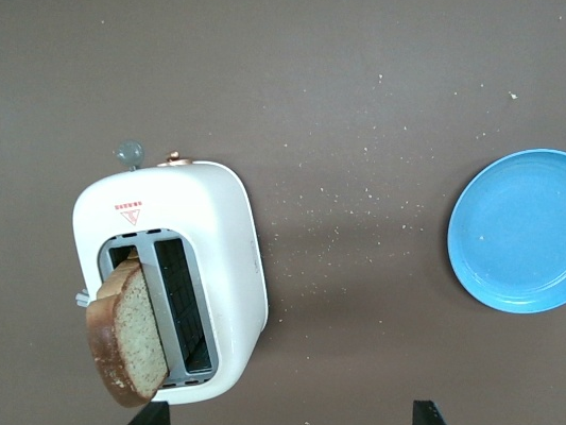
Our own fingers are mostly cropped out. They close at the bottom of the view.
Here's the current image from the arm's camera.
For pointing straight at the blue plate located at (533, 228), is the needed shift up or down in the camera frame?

up

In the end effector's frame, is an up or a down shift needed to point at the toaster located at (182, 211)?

up

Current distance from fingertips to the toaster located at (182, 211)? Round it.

23 centimeters

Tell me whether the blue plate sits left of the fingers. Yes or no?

no

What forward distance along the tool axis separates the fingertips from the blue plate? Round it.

34 centimeters

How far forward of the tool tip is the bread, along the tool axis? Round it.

14 centimeters

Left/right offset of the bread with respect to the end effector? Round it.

left by 14 centimeters

